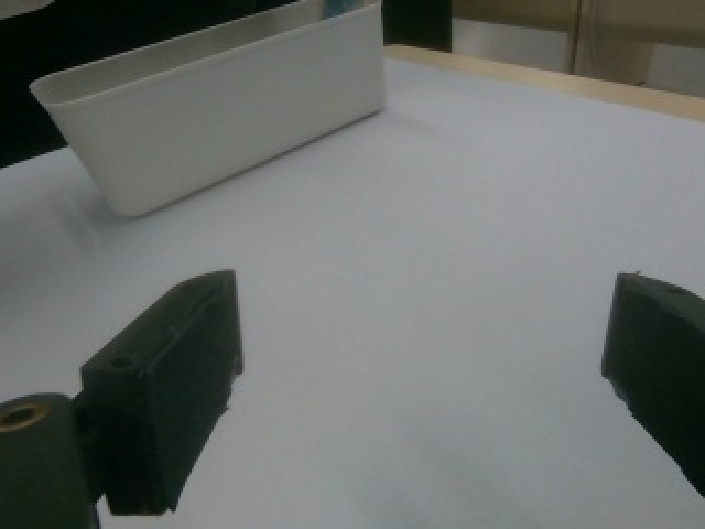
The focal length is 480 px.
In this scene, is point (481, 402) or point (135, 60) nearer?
point (481, 402)

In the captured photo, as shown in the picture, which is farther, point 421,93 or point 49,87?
point 421,93

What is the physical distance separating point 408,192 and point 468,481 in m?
0.21

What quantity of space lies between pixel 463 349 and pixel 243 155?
0.838 feet

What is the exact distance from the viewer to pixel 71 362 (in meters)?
0.27

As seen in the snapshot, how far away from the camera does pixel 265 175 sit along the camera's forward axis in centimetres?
39.7

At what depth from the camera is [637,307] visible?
87mm

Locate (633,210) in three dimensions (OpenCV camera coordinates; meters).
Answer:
(0.174, -0.033, 0.285)

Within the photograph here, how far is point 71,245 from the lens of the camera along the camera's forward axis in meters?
0.36

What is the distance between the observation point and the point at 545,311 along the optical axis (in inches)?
9.28

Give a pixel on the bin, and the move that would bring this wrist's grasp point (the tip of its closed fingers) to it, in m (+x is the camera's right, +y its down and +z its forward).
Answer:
[221,100], offset (-0.112, -0.130, 0.252)

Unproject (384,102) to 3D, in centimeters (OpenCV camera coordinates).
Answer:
(3.1, -15.3, 45.1)

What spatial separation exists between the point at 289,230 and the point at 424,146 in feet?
0.46

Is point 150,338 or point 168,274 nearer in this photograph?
point 150,338

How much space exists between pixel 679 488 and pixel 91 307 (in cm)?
31.2

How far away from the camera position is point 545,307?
238 millimetres

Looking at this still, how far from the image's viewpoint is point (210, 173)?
38.7 cm

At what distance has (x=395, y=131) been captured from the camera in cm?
42.4
